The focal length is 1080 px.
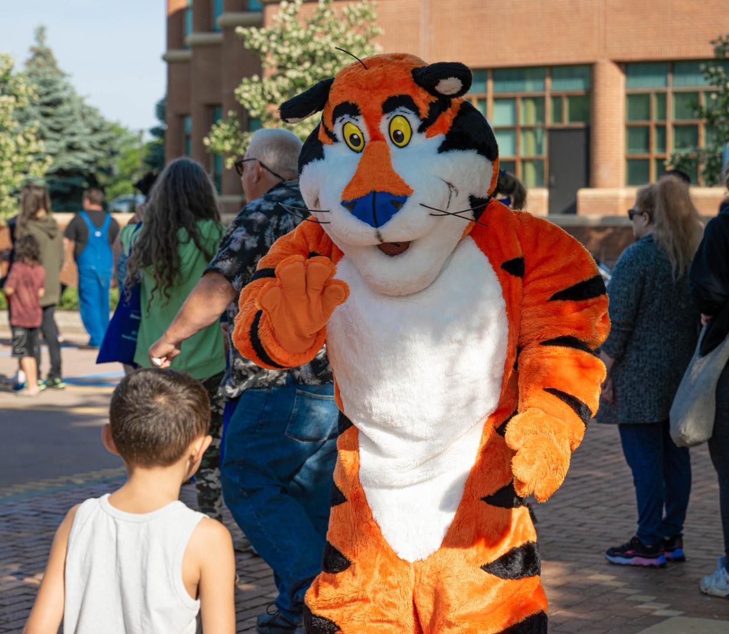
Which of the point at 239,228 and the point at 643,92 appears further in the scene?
the point at 643,92

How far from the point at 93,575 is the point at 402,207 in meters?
1.25

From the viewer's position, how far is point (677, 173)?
595 cm

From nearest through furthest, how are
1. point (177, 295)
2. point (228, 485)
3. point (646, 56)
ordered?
point (228, 485), point (177, 295), point (646, 56)

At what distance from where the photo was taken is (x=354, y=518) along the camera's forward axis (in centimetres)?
307

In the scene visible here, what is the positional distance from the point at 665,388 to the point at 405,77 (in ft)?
10.3

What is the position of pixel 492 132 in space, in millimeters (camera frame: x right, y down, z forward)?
(393, -565, 3295)

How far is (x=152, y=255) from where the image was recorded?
5723 mm

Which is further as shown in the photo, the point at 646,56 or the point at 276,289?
the point at 646,56

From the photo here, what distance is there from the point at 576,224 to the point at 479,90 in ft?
13.8

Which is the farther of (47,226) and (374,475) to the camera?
(47,226)

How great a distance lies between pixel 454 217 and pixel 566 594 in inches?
114

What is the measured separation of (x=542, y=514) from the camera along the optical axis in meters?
7.11

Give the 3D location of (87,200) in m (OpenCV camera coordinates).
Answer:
(-3.59, -1.50, 13.93)

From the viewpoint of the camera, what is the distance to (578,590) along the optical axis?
17.7ft

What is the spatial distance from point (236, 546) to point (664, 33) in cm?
1918

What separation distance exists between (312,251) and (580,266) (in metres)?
0.82

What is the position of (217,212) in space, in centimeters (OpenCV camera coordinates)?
(-81, -58, 593)

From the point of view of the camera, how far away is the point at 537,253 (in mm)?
3084

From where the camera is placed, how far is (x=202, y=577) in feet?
8.54

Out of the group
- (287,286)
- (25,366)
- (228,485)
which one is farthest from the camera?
(25,366)

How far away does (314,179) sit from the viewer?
3.20 metres

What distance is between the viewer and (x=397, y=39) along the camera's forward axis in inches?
971
